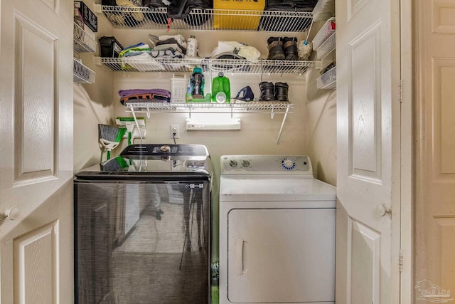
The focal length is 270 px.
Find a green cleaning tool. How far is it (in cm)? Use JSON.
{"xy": [110, 137], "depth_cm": 198.8}
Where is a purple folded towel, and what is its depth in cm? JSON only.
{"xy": [143, 92], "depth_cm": 198.8}
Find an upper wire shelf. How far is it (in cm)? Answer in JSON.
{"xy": [208, 65], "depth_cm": 197.1}
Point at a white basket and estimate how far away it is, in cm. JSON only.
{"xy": [323, 33], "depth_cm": 162.0}
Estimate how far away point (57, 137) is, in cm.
124.6
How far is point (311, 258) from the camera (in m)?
1.423
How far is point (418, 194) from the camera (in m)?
1.057
